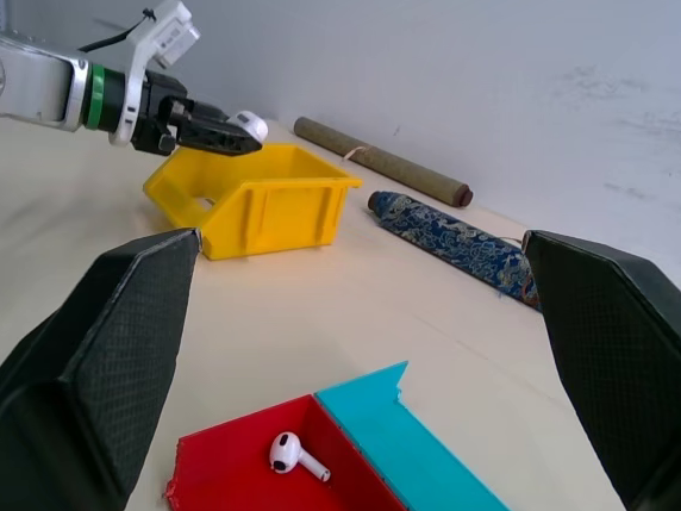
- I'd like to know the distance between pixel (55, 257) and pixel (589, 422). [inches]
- Around 15.7 inches, point to point.
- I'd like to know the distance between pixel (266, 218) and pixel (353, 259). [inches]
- Around 4.5 inches, point to point.
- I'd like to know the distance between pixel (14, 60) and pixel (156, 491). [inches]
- Around 11.8 inches, point to point.
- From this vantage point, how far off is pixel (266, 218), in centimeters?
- It's roughly 43.9 centimeters from the lens.
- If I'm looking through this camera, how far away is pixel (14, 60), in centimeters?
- It's 31.4 centimeters away.
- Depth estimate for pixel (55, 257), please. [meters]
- The camera is 0.370 meters from pixel (55, 257).
